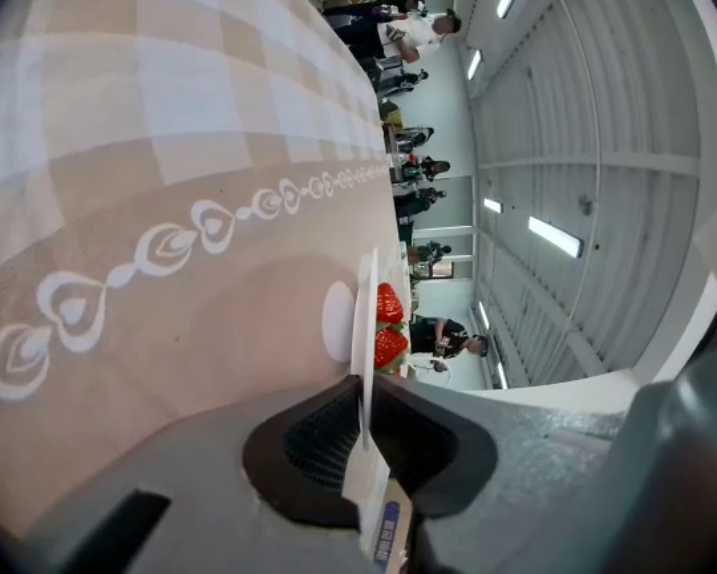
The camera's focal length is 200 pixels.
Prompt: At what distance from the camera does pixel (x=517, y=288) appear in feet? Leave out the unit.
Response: 11.1

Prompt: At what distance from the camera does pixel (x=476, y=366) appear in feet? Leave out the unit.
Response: 14.2

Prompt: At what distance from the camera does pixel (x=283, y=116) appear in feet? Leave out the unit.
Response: 0.3

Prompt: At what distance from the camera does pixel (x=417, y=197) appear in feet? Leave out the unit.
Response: 12.6

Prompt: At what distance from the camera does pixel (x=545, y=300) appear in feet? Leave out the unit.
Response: 7.7

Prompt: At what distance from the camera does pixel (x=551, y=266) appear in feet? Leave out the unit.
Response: 7.5

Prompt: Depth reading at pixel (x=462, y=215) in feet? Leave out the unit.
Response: 15.9

